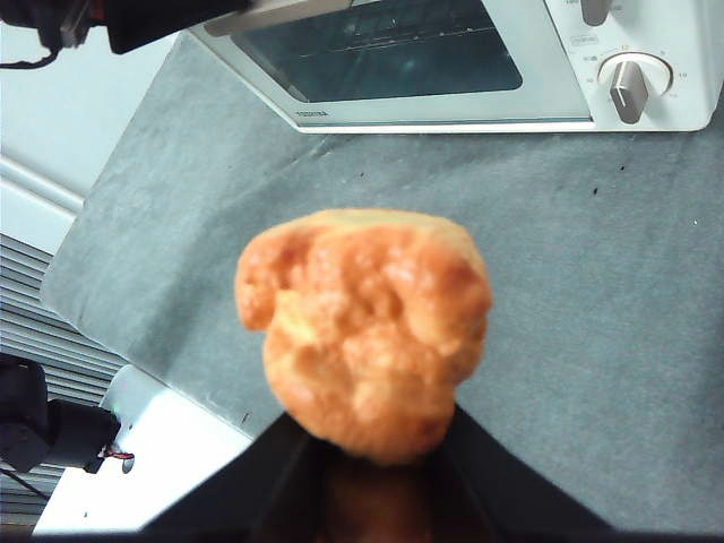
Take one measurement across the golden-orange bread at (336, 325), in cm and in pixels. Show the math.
Physical size ≈ 4.3 cm
Endpoints: (238, 306), (480, 354)
Size in the image = √((480 - 238)² + (354 - 306)²) = 247 px
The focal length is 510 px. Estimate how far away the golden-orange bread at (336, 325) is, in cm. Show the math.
Depth = focal length · physical size / size in the image = 510 · 4.3 / 247 = 8.9 cm
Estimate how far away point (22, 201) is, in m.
1.334
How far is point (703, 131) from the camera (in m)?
0.321
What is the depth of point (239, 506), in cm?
7.2
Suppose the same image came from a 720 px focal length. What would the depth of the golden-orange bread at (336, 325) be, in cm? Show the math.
Depth = focal length · physical size / size in the image = 720 · 4.3 / 247 = 12.5 cm
